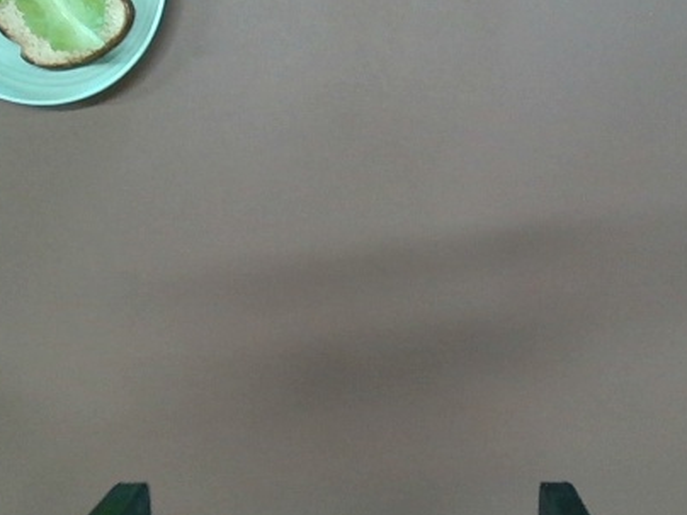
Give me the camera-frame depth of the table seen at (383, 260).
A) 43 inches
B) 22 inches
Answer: B
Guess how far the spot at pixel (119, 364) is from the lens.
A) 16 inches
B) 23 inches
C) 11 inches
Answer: B
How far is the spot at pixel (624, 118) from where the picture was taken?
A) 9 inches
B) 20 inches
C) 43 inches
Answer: B
